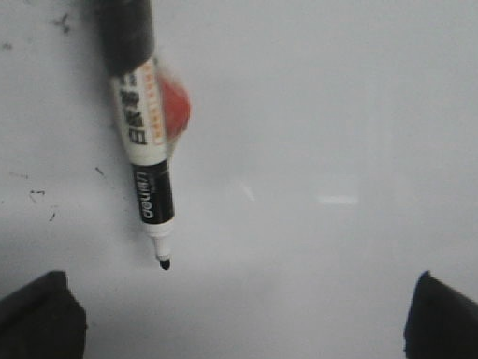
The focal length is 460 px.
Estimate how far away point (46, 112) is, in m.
0.190
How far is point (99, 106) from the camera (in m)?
0.191
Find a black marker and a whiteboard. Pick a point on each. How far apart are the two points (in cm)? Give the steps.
Black marker: at (124, 19), depth: about 15.1 cm
Whiteboard: at (362, 150), depth: about 21.7 cm
Offset in the image plane: about 10.0 cm
Depth offset = 21.7 - 15.1 = 6.6 cm
Total distance = sqrt(offset in the image plane^2 + depth offset^2) = sqrt(10.0^2 + 6.6^2) = 12.0 cm
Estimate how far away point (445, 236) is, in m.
0.254
